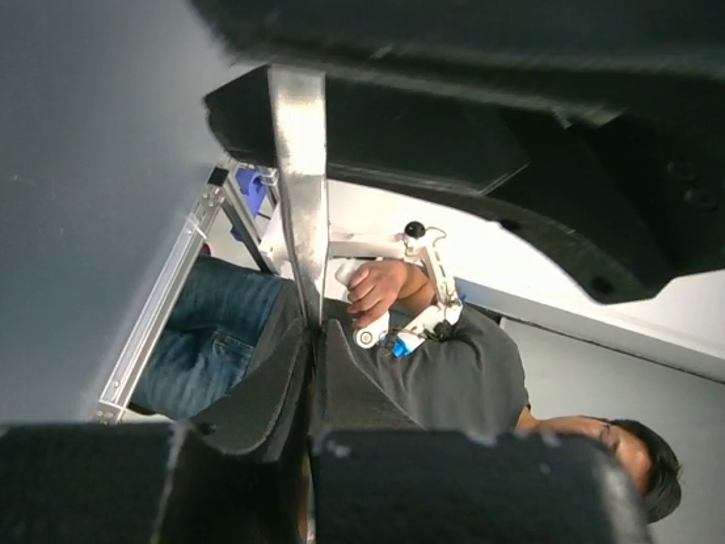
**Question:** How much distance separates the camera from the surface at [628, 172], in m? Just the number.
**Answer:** 0.135

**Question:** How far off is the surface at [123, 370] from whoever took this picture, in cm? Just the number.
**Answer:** 66.8

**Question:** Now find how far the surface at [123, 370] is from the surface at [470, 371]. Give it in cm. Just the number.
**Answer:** 64.0

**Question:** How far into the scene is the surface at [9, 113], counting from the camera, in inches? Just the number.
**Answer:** 16.0

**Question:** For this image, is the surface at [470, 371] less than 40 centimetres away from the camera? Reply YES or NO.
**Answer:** NO

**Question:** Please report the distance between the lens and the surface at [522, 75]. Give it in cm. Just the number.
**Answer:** 7.4

